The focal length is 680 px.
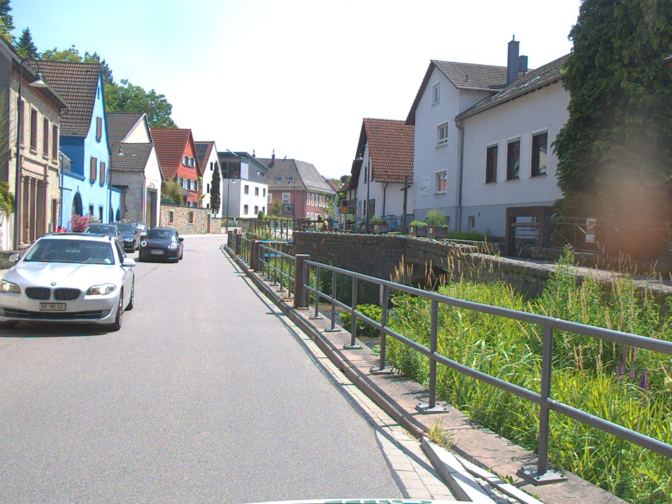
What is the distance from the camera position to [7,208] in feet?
79.2

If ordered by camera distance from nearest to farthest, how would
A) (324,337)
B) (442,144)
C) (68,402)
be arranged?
(68,402) < (324,337) < (442,144)

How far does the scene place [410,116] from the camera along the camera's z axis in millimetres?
45973

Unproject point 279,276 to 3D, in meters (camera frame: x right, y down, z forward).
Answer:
(-1.81, 0.74, 21.57)

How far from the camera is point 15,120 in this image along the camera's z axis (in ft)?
84.2

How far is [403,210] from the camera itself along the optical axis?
52453 millimetres

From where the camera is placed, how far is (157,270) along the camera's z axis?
2533 cm

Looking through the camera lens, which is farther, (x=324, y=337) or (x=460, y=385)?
(x=324, y=337)

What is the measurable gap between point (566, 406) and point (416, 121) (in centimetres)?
4202

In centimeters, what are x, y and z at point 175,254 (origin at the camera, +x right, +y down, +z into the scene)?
(-712, 11, 3024)

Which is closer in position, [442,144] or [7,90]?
[7,90]

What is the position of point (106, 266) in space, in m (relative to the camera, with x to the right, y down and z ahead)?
(-3.86, 0.24, 11.46)

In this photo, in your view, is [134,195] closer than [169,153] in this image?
Yes

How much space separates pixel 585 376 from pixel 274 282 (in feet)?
52.4

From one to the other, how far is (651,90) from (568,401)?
19.1 metres

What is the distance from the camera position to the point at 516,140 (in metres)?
31.2

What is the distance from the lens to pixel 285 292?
17.9 metres

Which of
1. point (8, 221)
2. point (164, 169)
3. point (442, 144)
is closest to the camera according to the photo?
point (8, 221)

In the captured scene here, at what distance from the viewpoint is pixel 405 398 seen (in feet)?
21.3

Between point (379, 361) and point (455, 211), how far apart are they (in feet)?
99.1

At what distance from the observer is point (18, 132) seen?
2620cm

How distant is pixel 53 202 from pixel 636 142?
26.5 meters

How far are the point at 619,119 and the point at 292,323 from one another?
14.9 m
